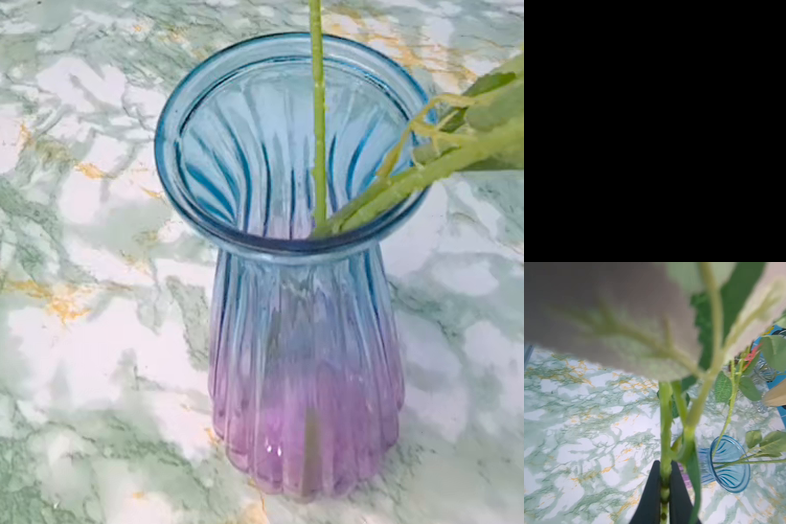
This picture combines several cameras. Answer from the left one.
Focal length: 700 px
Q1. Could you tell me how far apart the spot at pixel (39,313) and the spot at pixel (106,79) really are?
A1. 21 centimetres

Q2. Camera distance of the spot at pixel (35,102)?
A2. 57 centimetres

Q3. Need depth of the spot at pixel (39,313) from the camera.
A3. 47 centimetres

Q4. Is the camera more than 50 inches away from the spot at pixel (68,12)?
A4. No

